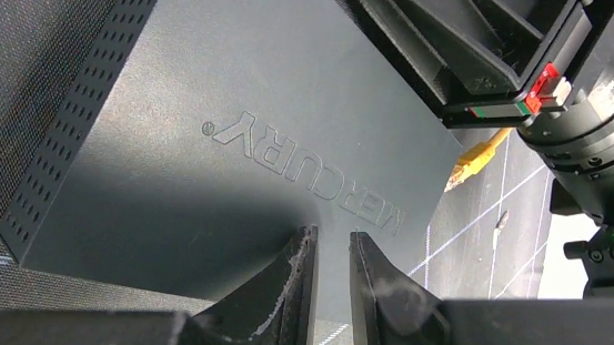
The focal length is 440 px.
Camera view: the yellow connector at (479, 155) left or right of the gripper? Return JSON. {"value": "right"}
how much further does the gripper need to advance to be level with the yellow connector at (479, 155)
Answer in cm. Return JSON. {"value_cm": 9.3}
